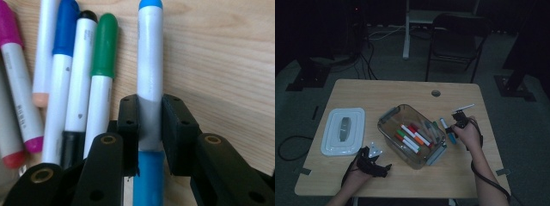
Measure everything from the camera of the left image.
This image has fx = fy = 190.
For the log: distance between the surface at (239, 79) and the light-blue marker at (149, 82) in metres? -> 0.064 meters
Which is nearer in depth, the light-blue marker at (149, 82) or the surface at (17, 114)? -> the light-blue marker at (149, 82)
In three-dimensional space, how far apart are the surface at (209, 35) and the surface at (238, 25) in metres? -> 0.019 meters
What's the as-the-crow-flies distance from the surface at (59, 143) to the surface at (17, 114) in metres? -> 0.042 meters
